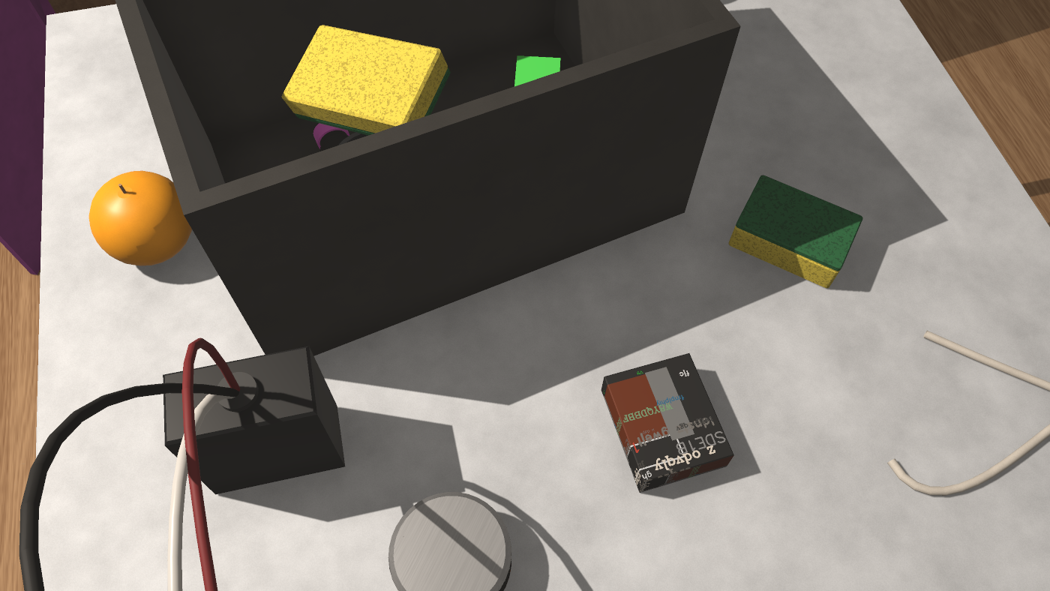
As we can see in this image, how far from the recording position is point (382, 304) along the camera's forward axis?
68.1 centimetres

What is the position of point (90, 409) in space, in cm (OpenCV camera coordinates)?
(-18.9, 4.9, 37.4)

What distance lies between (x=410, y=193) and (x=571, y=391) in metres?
0.214

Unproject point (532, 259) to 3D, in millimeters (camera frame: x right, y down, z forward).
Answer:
(7, -31, 725)

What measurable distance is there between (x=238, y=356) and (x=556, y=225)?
28.0cm

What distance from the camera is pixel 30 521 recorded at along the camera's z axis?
0.955ft

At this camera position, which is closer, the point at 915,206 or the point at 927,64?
the point at 915,206

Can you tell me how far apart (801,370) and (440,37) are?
1.469ft

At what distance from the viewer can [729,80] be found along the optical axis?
854 millimetres

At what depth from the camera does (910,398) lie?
2.261 ft

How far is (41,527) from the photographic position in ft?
2.070

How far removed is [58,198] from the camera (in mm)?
775

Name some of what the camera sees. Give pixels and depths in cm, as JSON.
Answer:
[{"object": "sponge", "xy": [365, 81], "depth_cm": 67.0}]

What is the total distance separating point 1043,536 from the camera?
2.087 feet

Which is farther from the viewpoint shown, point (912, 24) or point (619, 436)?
point (912, 24)

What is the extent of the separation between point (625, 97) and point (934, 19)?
77.72 inches

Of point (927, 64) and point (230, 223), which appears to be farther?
point (927, 64)

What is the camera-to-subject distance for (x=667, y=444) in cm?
63.8
